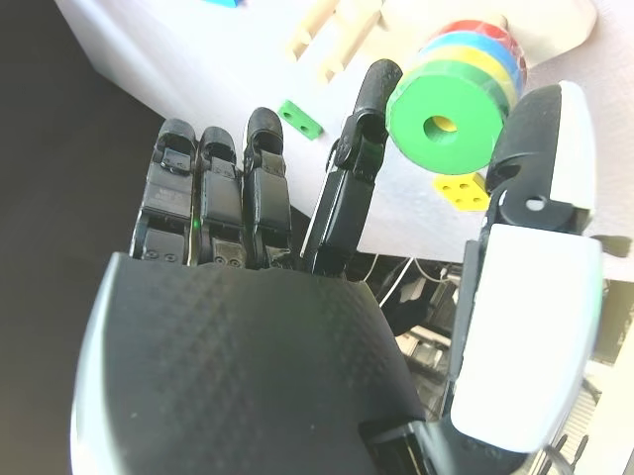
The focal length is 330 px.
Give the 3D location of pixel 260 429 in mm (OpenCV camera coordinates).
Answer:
(-12, 31, 60)

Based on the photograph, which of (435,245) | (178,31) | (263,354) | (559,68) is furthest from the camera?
(435,245)

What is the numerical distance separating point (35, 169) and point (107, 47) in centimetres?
25.5

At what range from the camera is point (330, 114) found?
12.34 inches

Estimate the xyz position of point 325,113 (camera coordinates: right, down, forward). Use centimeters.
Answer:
(-0.2, -14.2, 31.6)

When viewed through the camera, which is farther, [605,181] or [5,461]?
[5,461]

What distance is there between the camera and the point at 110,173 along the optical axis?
607 millimetres

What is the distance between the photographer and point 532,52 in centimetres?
14.3

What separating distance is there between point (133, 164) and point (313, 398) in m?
0.705

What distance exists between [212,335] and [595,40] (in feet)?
0.620

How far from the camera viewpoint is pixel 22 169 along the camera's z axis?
1.727 feet

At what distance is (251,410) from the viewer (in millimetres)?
62

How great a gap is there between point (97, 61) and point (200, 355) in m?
0.681

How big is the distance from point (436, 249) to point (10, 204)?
69.8 cm

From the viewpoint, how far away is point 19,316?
0.547 meters

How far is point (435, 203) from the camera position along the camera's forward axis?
1.222 ft

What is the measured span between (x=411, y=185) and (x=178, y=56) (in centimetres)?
29.8

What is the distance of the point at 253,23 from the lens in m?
0.246

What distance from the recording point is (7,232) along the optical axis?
1.737ft

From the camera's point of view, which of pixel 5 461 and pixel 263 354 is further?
pixel 5 461

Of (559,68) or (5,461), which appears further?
(5,461)

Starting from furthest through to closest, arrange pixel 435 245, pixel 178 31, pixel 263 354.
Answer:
pixel 435 245 > pixel 178 31 > pixel 263 354

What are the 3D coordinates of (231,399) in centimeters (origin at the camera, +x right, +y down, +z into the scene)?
(-1.8, 2.6, 6.1)
